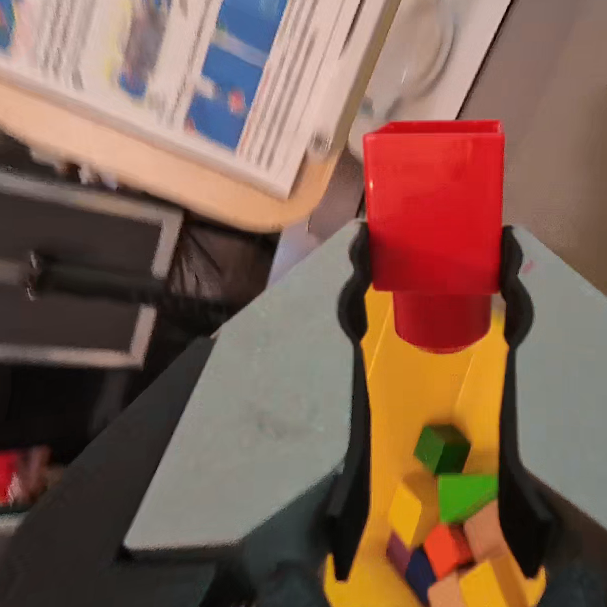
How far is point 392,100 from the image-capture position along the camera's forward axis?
1.628ft

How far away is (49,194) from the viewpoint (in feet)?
2.506

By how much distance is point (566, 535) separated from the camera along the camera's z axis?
0.063 metres

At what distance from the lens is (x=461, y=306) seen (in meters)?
0.137

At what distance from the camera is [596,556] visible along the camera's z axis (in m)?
0.059

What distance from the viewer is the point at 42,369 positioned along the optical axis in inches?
80.99

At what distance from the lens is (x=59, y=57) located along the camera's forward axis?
0.385m

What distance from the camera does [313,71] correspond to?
0.356 m

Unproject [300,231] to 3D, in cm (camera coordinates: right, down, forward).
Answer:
(0.6, -8.5, 65.5)

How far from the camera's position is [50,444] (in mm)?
2197
